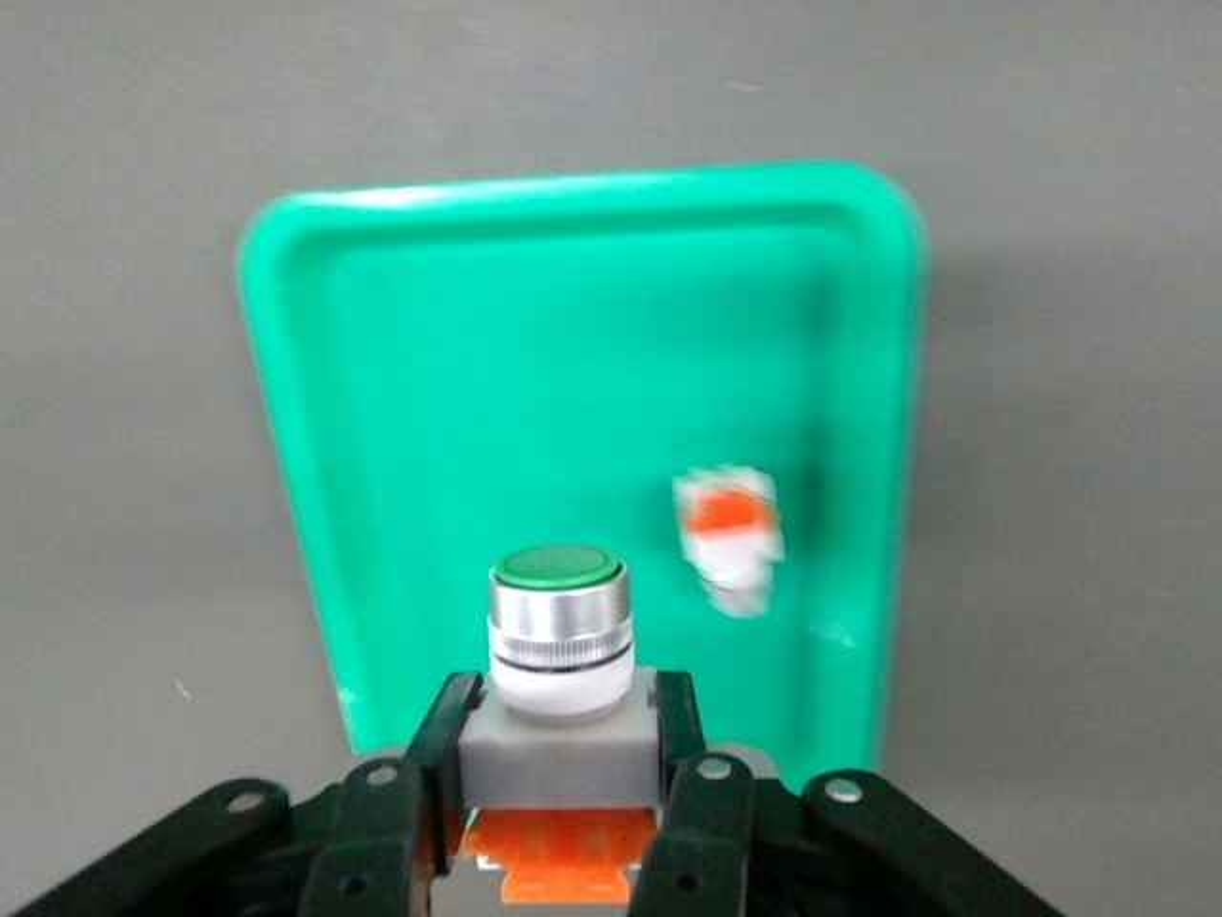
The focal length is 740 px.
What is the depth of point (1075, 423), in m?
0.327
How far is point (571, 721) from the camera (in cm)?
13.8
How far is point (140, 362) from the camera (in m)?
0.334
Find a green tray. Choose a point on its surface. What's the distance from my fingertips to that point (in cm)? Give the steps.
Where the fingertips would meet: at (570, 746), depth ~ 16.4 cm
Green tray: at (499, 362), depth ~ 32.6 cm
Forward = object depth - fingertip depth = 32.6 - 16.4 = 16.2 cm
Right of the fingertips ~ -4.1 cm
Down from the fingertips ~ -10.8 cm
Distance = sqrt(forward**2 + right**2 + down**2) = sqrt(16.2**2 + (-4.1)**2 + (-10.8)**2) = 19.9 cm
